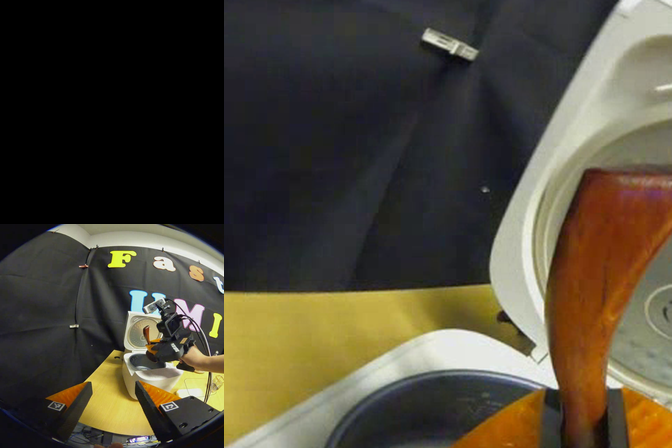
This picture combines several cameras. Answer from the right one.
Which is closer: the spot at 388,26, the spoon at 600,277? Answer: It's the spoon at 600,277.
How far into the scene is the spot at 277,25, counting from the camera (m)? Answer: 0.685 m from the camera.
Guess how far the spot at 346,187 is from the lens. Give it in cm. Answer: I'd estimate 92.6 cm.
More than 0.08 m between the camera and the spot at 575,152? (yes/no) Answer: yes
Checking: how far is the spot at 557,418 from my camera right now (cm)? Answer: Depth: 11.7 cm.
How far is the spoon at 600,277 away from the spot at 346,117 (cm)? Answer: Estimated: 83.2 cm.
